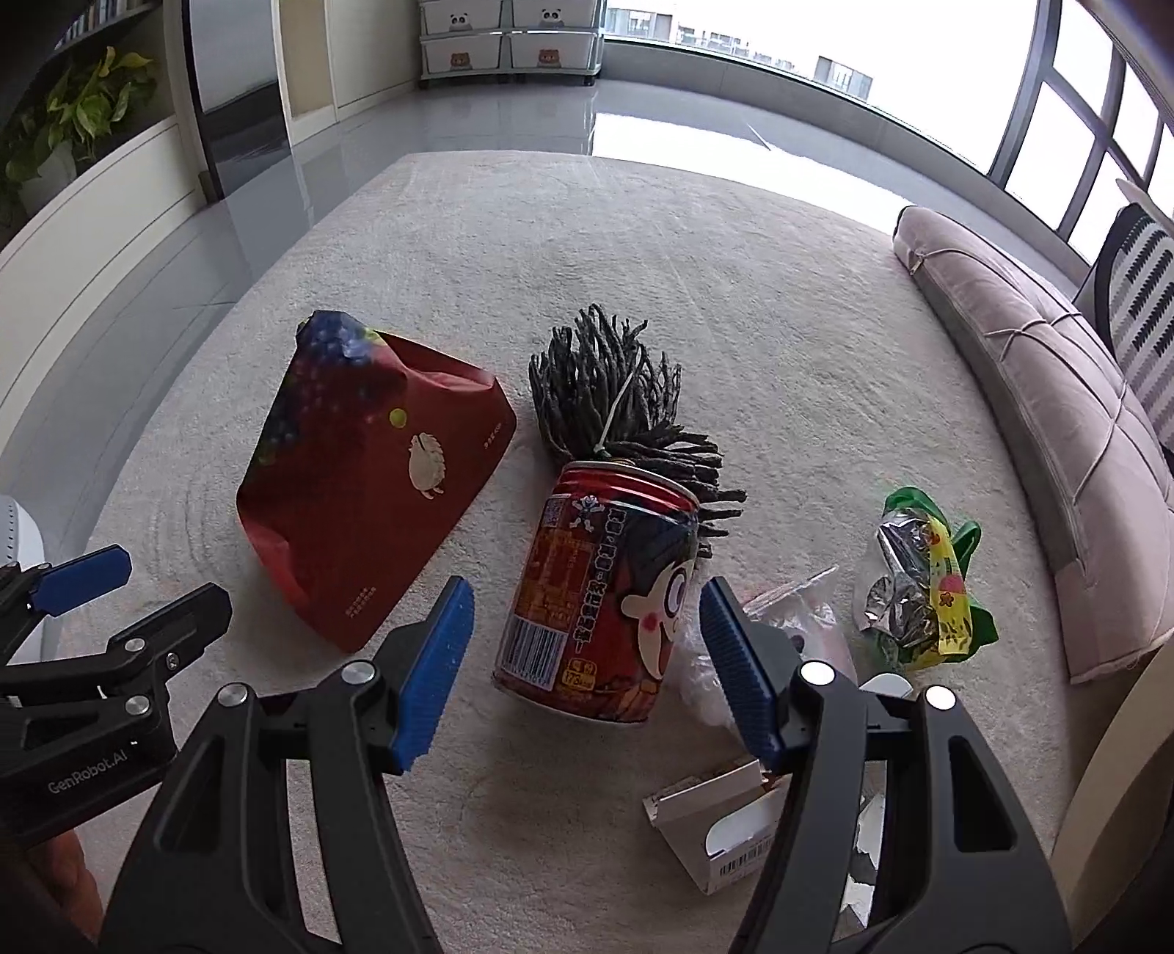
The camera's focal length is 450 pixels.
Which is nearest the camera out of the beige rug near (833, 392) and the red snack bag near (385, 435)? The red snack bag
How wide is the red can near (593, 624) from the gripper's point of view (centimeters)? 6 cm
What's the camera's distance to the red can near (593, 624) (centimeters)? 14 cm
